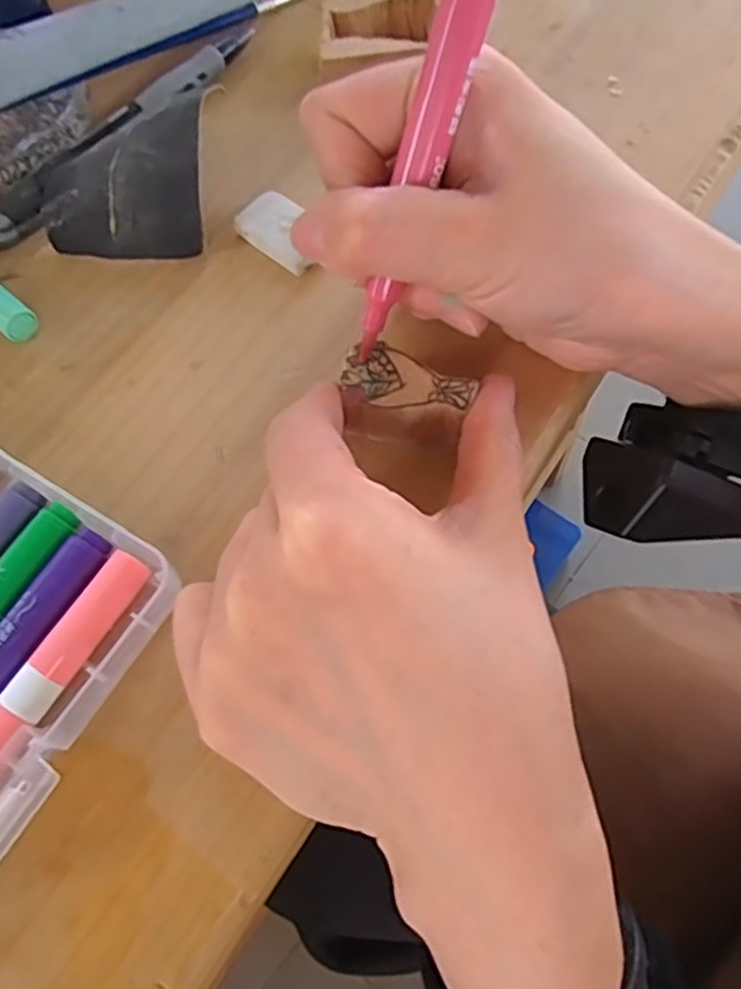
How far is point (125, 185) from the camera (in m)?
0.233
